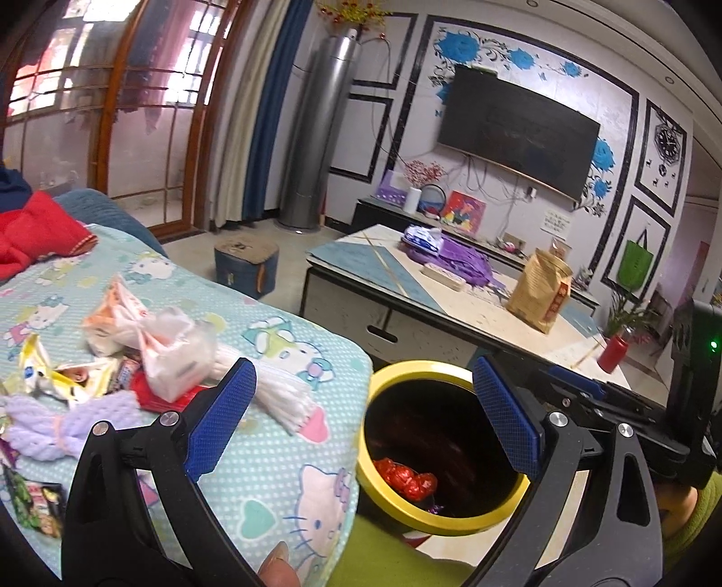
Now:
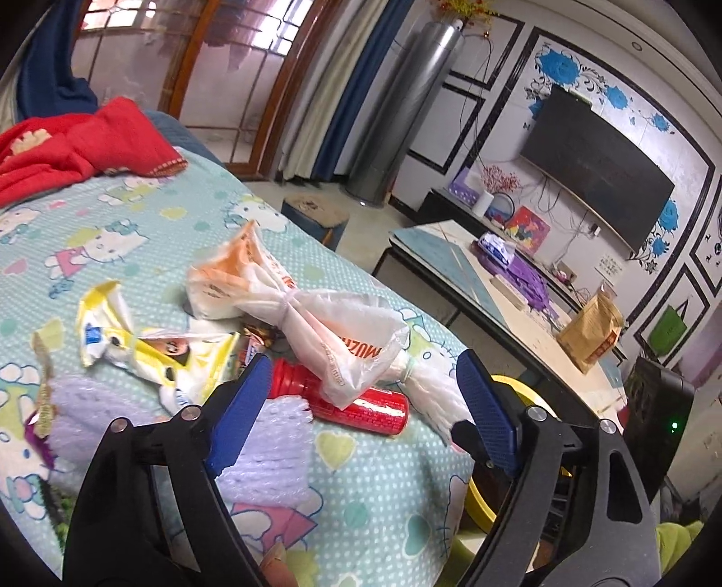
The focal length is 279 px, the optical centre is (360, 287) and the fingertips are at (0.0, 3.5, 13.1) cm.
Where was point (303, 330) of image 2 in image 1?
[141, 345]
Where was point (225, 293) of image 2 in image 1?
[106, 332]
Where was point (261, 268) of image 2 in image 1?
[123, 308]
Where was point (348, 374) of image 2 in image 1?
[150, 368]
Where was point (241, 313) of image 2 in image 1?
[121, 345]
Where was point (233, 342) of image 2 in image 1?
[112, 366]
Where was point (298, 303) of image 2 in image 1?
[143, 327]
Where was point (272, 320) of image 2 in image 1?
[135, 345]
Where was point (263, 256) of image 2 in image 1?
[125, 298]
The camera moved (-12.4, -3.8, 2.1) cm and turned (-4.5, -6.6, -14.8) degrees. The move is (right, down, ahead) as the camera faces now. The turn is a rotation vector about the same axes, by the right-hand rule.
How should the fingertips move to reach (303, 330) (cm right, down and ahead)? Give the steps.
Match in image 1: (141, 345)
Lens distortion: too large to triangulate
Depth ≈ 16.7 cm
Right of the camera = (x - centre x) · depth / focal length = (303 - 360) · 16.7 / 279 = -3.4 cm
Down from the camera = (y - centre y) · depth / focal length = (330 - 287) · 16.7 / 279 = 2.6 cm
From the fingertips = (right, down, depth) - fingertips = (-3.4, 2.6, 16.7) - (0.0, 3.5, 13.1) = (-3.4, -0.9, 3.6) cm
Between the fingers? no
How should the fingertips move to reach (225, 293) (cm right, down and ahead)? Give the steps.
Match in image 1: (106, 332)
Lens distortion: too large to triangulate
Depth ≈ 18.4 cm
Right of the camera ≈ -9.7 cm
Down from the camera ≈ 0.4 cm
From the fingertips = (right, down, depth) - fingertips = (-9.7, 0.4, 18.4) - (0.0, 3.5, 13.1) = (-9.7, -3.1, 5.3) cm
Between the fingers? no
